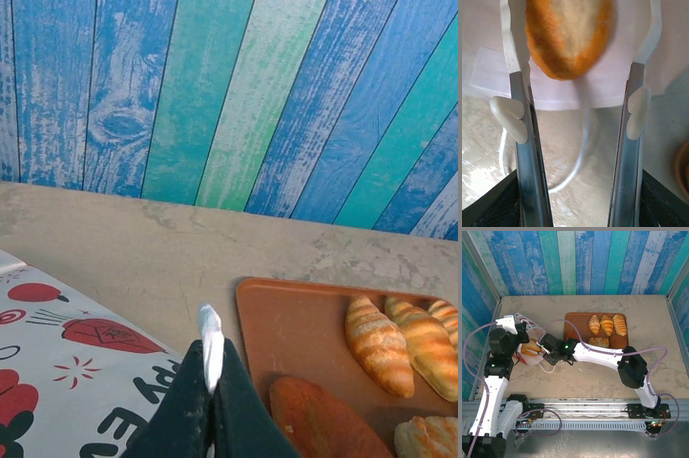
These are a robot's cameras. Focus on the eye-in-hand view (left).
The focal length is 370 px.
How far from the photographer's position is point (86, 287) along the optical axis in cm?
44.5

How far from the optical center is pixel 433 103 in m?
0.62

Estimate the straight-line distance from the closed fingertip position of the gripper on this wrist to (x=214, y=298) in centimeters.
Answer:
40.5

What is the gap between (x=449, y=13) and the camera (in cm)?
53.0

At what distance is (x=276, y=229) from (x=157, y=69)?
0.32m

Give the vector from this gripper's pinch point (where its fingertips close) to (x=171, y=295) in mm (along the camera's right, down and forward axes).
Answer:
(-70, 52, 381)

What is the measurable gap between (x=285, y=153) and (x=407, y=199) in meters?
0.29

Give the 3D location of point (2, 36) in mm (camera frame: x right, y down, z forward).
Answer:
(-280, -239, 441)

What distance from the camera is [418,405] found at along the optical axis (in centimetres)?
46.1

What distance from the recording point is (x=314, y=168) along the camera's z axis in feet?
2.16

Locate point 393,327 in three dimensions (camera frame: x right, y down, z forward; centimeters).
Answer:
(20.6, 12.4, 47.7)

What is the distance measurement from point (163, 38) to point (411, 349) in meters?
0.52

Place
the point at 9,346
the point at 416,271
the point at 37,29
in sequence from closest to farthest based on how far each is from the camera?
the point at 9,346 < the point at 37,29 < the point at 416,271

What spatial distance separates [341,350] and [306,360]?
0.06 meters

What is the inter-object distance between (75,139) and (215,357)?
0.54 m

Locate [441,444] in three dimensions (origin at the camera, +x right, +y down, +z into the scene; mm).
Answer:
(212, 216, 380)

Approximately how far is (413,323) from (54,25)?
1.972ft

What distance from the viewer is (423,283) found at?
2.173 ft

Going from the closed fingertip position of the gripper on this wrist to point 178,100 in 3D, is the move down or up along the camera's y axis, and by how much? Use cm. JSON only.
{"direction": "up", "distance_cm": 22.1}

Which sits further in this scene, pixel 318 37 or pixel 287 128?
pixel 287 128

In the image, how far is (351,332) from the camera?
49.4 centimetres

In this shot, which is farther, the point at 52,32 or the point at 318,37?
the point at 318,37

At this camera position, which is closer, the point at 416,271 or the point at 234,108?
the point at 234,108

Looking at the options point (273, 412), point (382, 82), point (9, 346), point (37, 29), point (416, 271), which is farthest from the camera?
point (416, 271)

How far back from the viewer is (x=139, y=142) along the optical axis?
567 millimetres

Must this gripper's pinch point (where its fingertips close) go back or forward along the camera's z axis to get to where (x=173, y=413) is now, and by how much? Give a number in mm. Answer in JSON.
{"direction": "back", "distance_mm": 36}

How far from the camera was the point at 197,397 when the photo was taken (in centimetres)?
6.4
